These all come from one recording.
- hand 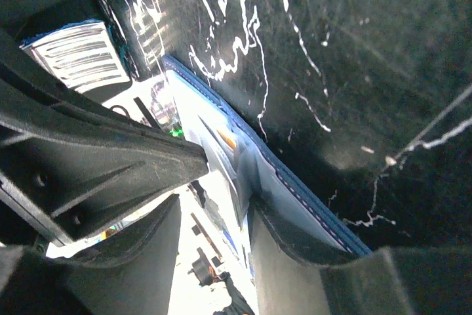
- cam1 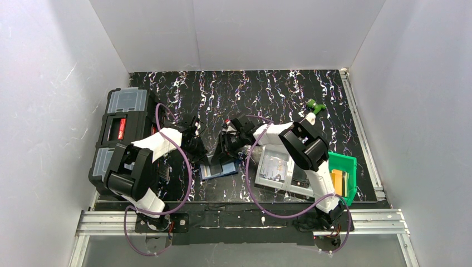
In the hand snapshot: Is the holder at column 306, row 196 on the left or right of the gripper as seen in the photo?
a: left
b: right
b
